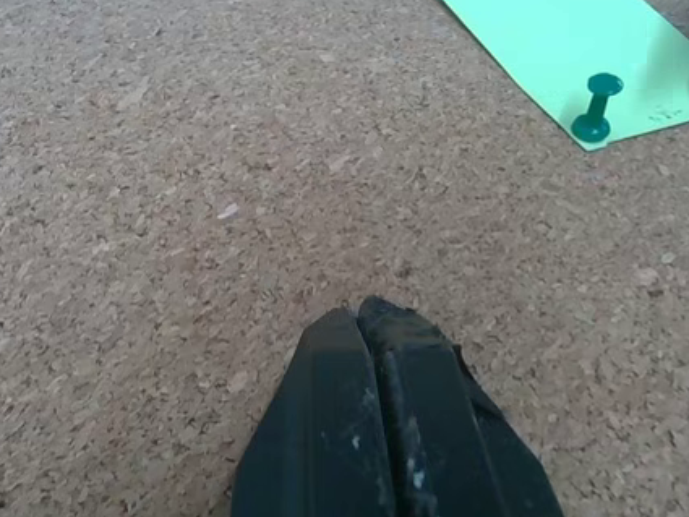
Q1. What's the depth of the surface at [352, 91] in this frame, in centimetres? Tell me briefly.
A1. The scene depth at the surface at [352, 91] is 14.6 centimetres.

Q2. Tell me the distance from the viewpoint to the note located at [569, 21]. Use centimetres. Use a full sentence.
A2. Along the camera's viewing axis, the note located at [569, 21] is 17.0 centimetres out.

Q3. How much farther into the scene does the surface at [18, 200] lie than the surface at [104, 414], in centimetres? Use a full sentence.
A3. Subtracting the depth of the surface at [104, 414] from that of the surface at [18, 200] gives 2.5 centimetres.

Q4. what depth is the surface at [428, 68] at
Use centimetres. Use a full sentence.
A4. By my estimate, the surface at [428, 68] is 15.3 centimetres from the camera.

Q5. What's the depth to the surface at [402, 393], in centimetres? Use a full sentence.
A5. From where the picture was taken, the surface at [402, 393] is about 6.9 centimetres away.

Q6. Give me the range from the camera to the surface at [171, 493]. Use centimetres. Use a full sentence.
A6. Seen from the camera, the surface at [171, 493] lies at a depth of 8.8 centimetres.

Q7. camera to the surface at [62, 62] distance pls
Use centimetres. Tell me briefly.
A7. The depth of the surface at [62, 62] is 14.6 centimetres.

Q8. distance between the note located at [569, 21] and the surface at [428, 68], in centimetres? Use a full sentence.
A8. From the note located at [569, 21] to the surface at [428, 68] it is 4.5 centimetres.

